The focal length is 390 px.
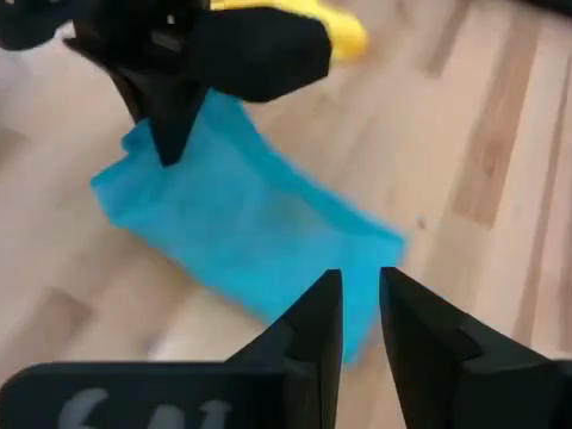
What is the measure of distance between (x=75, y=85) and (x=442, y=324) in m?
0.38

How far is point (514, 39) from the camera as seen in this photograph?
43.8 centimetres

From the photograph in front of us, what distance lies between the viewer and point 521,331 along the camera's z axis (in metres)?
0.26

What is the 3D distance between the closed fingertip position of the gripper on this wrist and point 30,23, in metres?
0.14

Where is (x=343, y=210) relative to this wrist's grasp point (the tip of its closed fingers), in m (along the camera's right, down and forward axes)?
(0.021, -0.023, 0.168)

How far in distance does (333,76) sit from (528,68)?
0.760 ft

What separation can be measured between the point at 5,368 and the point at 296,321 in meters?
0.24

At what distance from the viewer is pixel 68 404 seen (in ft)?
0.12

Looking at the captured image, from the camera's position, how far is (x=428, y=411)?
0.221ft

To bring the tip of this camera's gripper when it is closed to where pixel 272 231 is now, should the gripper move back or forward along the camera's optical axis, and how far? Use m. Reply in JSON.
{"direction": "forward", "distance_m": 0.155}

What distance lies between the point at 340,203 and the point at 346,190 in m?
0.04

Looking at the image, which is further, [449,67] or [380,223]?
[449,67]

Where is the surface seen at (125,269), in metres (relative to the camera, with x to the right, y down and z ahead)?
(-0.106, 0.037, 0.267)

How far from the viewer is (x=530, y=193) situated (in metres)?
0.32

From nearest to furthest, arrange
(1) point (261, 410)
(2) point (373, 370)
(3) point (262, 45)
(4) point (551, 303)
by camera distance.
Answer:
(1) point (261, 410)
(3) point (262, 45)
(2) point (373, 370)
(4) point (551, 303)

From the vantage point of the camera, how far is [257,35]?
14.4 centimetres

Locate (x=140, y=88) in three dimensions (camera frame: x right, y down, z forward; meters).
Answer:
(-0.076, -0.066, 0.212)

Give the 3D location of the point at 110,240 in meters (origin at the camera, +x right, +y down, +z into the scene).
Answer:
(-0.120, 0.018, 0.278)

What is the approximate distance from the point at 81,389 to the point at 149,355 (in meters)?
0.22

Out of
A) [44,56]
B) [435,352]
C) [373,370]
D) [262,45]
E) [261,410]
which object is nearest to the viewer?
[261,410]

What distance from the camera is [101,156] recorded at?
0.31 metres

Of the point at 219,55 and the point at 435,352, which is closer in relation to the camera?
the point at 435,352

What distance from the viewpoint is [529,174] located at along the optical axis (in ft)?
1.09

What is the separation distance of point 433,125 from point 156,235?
0.26 m

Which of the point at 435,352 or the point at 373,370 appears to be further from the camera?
the point at 373,370

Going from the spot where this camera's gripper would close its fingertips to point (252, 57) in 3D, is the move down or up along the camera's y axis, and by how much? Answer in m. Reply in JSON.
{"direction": "up", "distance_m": 0.078}

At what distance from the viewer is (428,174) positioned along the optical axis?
0.32 m
